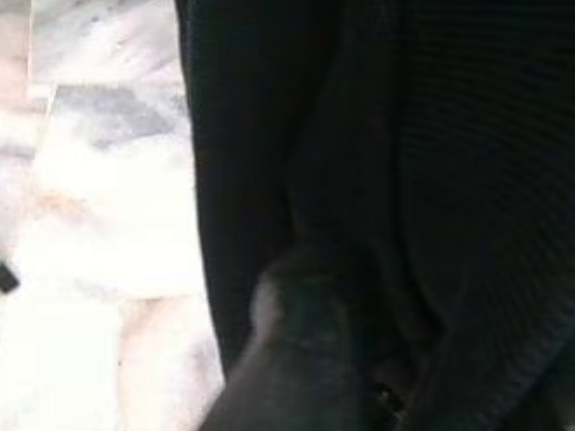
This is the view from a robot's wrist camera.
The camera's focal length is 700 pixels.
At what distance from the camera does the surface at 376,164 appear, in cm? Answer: I'd say 8.2 centimetres.
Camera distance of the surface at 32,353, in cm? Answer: It's roughly 82.9 centimetres from the lens.
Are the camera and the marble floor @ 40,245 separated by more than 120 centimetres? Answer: Nope.
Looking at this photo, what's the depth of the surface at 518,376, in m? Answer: About 0.061 metres.
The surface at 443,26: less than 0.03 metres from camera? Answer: Nope.
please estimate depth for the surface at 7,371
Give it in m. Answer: The surface at 7,371 sits about 0.819 metres away.
